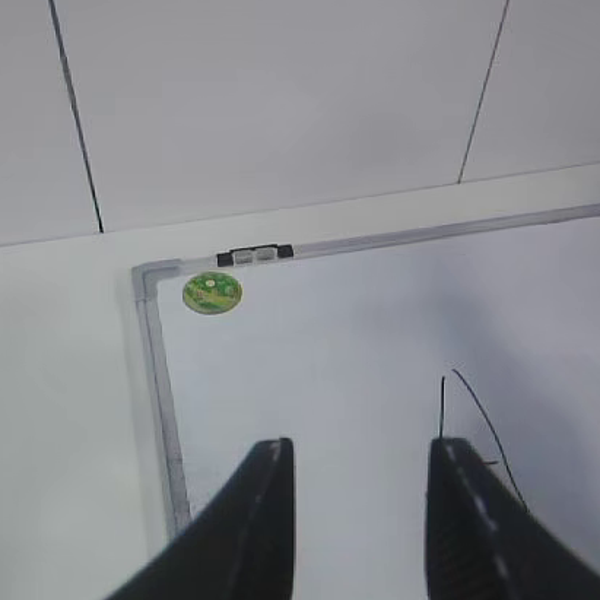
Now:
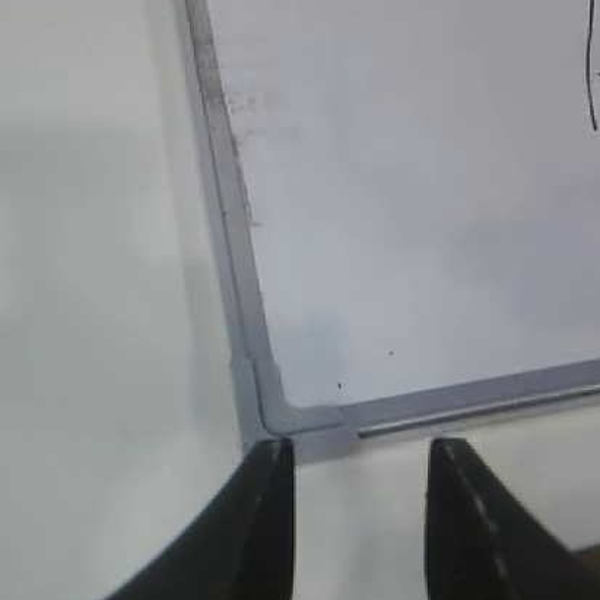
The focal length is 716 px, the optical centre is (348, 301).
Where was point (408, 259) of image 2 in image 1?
out of view
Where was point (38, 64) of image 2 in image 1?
[56, 495]
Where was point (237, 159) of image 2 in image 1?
hidden
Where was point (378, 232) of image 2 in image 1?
out of view
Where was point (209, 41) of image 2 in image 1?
[179, 466]
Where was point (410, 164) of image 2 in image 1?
[322, 555]
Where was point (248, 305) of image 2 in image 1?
out of view
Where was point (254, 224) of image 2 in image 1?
out of view
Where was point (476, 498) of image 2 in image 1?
on the gripper
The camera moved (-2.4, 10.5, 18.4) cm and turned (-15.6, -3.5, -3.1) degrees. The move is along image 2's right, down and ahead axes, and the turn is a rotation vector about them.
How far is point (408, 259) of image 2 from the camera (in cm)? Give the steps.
Same point in image 1: out of view, so can't triangulate
Depth ≈ 33.5 cm
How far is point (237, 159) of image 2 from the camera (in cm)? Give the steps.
Same point in image 1: hidden, so can't triangulate
Depth ≈ 35.2 cm
